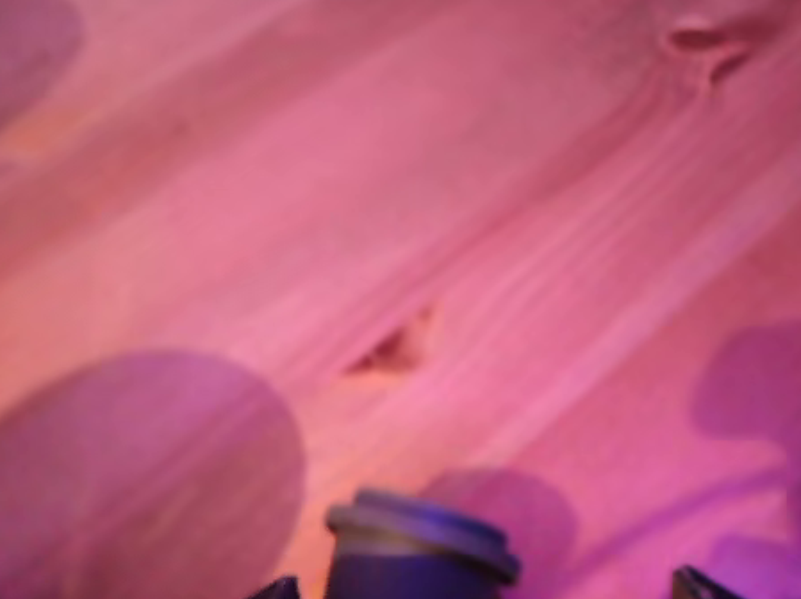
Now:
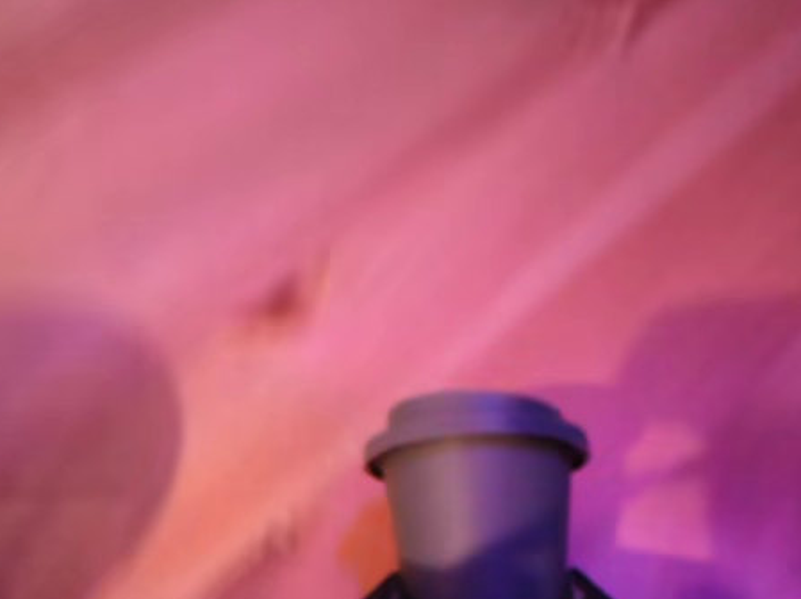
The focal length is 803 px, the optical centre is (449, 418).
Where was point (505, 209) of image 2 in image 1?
[597, 259]
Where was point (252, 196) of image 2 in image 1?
[361, 258]
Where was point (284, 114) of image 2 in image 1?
[388, 183]
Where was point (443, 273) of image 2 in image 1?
[539, 321]
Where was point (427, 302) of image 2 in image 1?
[525, 348]
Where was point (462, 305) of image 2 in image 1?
[559, 350]
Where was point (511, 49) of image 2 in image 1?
[597, 110]
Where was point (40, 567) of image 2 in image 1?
[182, 597]
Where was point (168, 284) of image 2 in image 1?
[288, 340]
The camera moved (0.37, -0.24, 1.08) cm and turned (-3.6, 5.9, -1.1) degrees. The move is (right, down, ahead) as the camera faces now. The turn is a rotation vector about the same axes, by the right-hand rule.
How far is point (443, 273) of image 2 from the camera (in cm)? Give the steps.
Match in image 1: (539, 321)
Lens distortion: small
Corrected for the turn = (539, 321) rotated by (3.6, -5.9, 1.1) degrees = (459, 271)
Parallax in x = 459 - 443 = 16 px
Pixels from centre = 459 - 449 = 10 px
Depth = (focal length * move right - pixels from centre * move ahead) / parallax = (803 * 0.37 - 10 * 1.08) / 16 = (297.11 - 10.8) / 16 = 286.31 / 16 = 17.9 cm
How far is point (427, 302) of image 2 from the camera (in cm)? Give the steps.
Match in image 1: (525, 348)
Lens distortion: small
Corrected for the turn = (525, 348) rotated by (3.6, -5.9, 1.1) degrees = (444, 298)
Parallax in x = 444 - 427 = 17 px
Pixels from centre = 444 - 449 = -5 px
Depth = (focal length * move right - pixels from centre * move ahead) / parallax = (803 * 0.37 - (-5) * 1.08) / 17 = (297.11 - (-5.4)) / 17 = 302.51 / 17 = 17.8 cm
